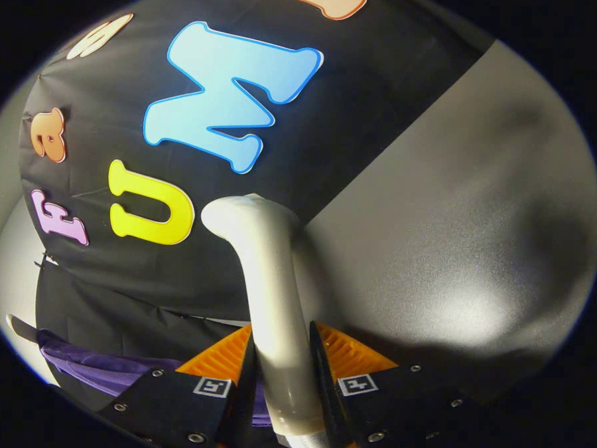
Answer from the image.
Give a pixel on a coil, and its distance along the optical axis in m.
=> I don't see a coil.
Give me the depth of the surface at <147, 125>. A rough figure will do.
=> Maybe 0.34 meters.
Locate a plain grey panel and estimate the distance from the camera (m).
=> <450, 217>, 0.10 meters
Next, the distance between the surface at <331, 145> and the surface at <436, 319>. A rough figure will do.
=> roughly 0.43 meters
